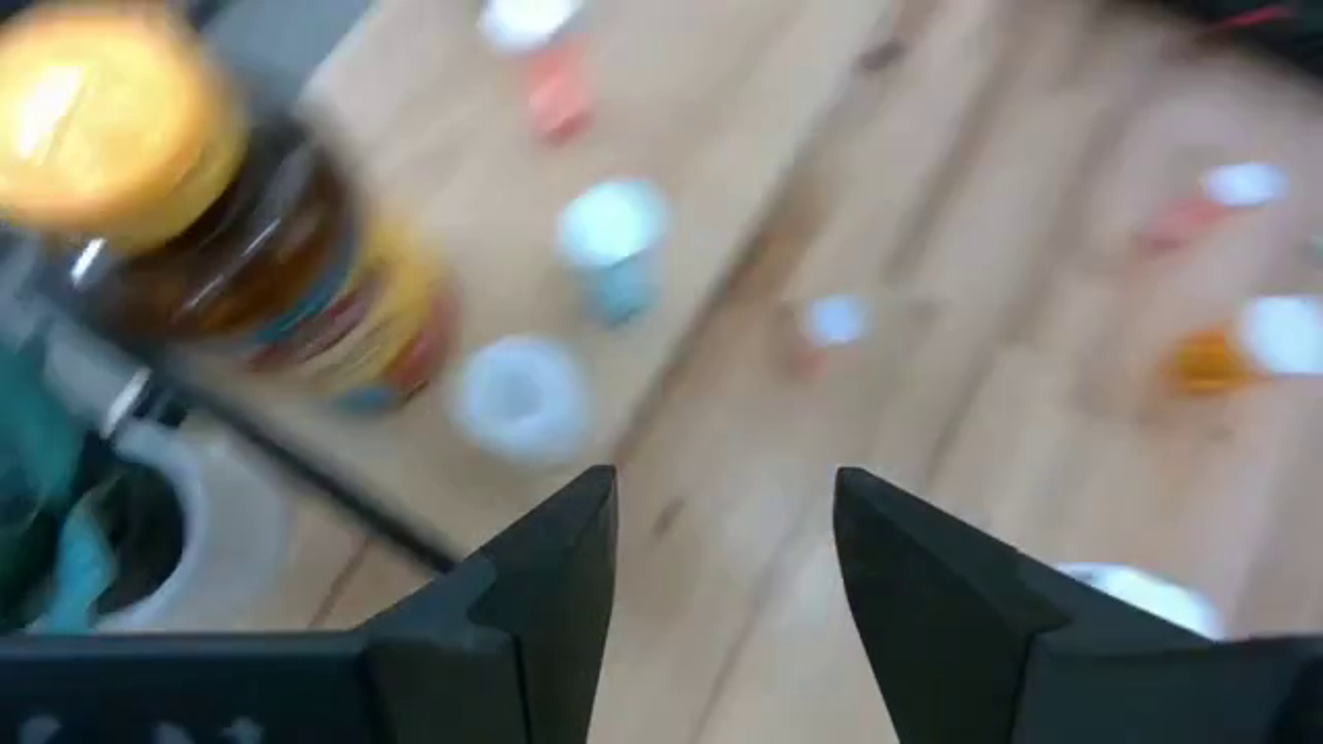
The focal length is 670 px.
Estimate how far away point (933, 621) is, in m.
0.07
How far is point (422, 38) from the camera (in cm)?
28.3
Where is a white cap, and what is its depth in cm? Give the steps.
Location: (1278, 327)
Edges: (1279, 296), (1279, 373)
Span in the image = 373 − 296 = 77 px
True span ≈ 4.1 cm
Depth = focal length × true span ÷ span in the image = 670 × 4.1 ÷ 77 = 35.7 cm
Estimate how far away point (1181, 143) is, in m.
0.44
